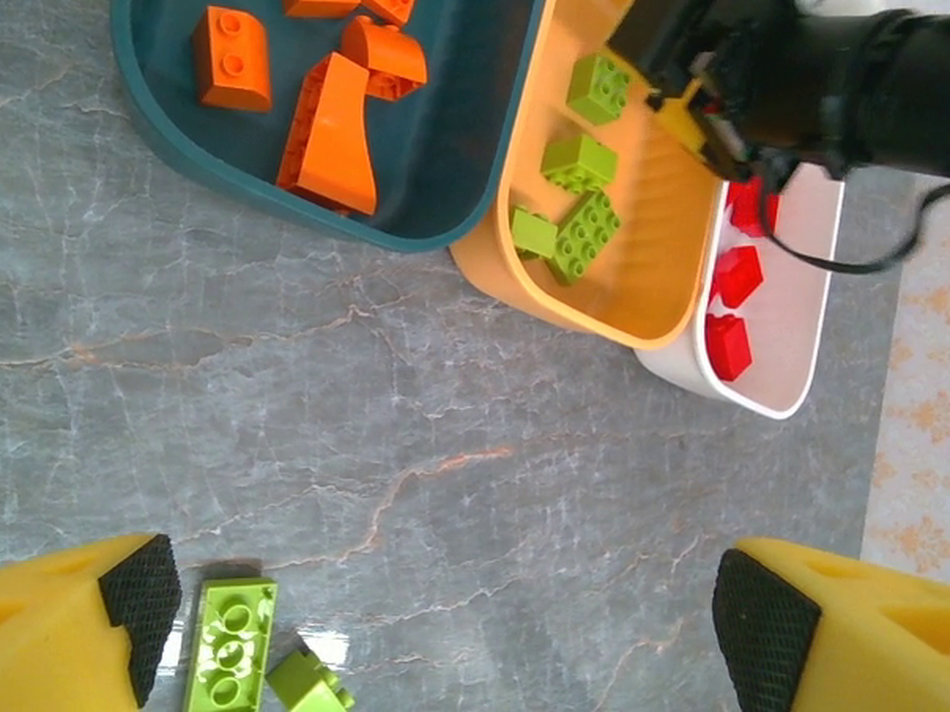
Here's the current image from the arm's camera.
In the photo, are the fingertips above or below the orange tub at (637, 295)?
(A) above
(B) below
(B) below
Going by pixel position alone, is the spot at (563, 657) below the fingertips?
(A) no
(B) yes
(B) yes
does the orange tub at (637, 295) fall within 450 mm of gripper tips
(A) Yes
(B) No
(A) Yes
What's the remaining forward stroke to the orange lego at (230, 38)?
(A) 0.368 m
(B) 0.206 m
(B) 0.206 m
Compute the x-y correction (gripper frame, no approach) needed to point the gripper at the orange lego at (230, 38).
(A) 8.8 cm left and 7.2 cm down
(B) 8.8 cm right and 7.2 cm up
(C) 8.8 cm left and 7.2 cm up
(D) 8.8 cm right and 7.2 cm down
(C) 8.8 cm left and 7.2 cm up
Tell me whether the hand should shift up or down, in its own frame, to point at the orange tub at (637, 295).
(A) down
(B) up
(A) down
